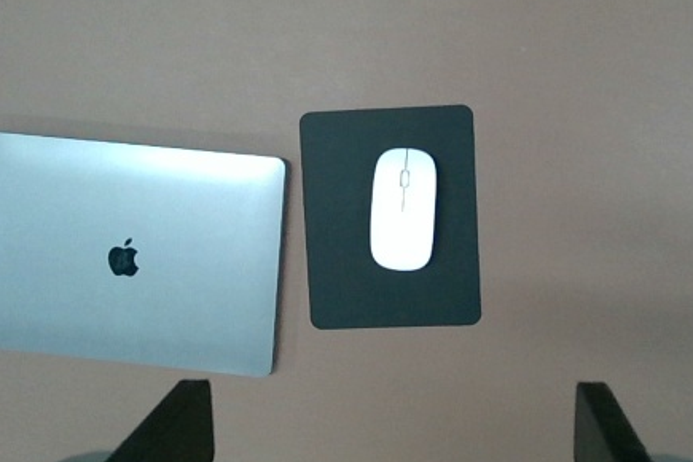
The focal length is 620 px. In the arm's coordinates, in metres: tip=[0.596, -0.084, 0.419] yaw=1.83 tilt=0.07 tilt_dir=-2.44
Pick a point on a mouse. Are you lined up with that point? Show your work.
Mouse: at (405, 209)
Going straight down, the gripper lands at: (436, 236)
Offset right in the image ~ -0.027 m
Offset up in the image ~ 0.027 m
Image right, in the arm's axes = (cos(yaw), sin(yaw)) = (cos(1.83), sin(1.83)) = (-0.256, 0.967)
Image up, in the arm's axes = (-sin(yaw), cos(yaw)) = (-0.967, -0.256)
Move = offset right * image right + offset up * image up = -0.027 * (-0.256, 0.967) + 0.027 * (-0.967, -0.256) = (-0.019, -0.033) m
New position = tip + move = (0.596, -0.084) + (-0.019, -0.033) = (0.577, -0.117) m
Distance to move = sqrt((-0.019)**2 + (-0.033)**2) = 0.038 m
Lined up (within 0.02 m)? 0.038 >= 0.02, so no
